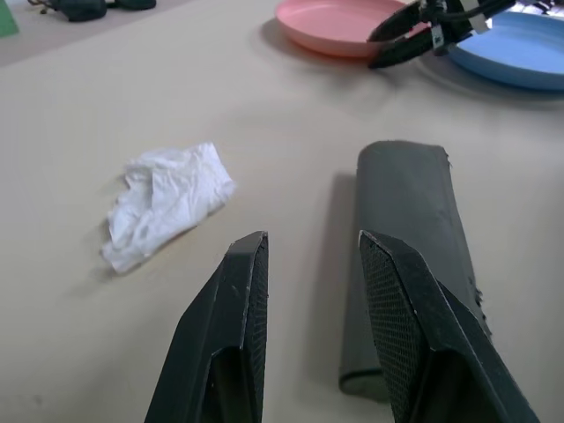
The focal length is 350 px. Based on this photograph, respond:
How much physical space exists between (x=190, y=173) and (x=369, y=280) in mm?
165

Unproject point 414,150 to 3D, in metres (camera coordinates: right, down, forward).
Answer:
(0.084, -0.040, 0.223)

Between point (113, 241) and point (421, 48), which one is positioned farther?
point (421, 48)

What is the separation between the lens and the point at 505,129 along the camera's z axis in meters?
0.287

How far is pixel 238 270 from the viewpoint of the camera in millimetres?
74

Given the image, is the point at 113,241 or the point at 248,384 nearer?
the point at 248,384

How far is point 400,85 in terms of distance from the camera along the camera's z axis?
349 millimetres

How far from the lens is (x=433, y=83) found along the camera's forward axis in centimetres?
35.2

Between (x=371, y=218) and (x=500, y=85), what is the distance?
0.894 ft

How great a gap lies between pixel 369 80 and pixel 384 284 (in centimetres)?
32.2

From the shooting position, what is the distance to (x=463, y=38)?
1.048 ft

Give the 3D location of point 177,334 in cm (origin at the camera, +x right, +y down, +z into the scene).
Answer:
(-1.9, 2.2, 6.2)

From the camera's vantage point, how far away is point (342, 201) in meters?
0.228

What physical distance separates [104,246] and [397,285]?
0.175 metres

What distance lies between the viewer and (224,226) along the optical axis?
0.694 feet

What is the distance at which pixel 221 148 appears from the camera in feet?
0.885

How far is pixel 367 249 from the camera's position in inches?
3.64

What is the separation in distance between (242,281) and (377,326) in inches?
1.46

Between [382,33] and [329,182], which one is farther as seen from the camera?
[382,33]

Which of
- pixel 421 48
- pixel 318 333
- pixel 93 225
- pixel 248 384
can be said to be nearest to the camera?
pixel 248 384

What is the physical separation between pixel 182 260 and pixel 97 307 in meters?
0.047

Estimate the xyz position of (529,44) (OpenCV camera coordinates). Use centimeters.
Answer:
(28.5, -19.6, 40.2)

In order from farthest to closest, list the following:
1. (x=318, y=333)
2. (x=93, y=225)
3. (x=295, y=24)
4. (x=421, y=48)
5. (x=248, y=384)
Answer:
(x=295, y=24), (x=421, y=48), (x=93, y=225), (x=318, y=333), (x=248, y=384)
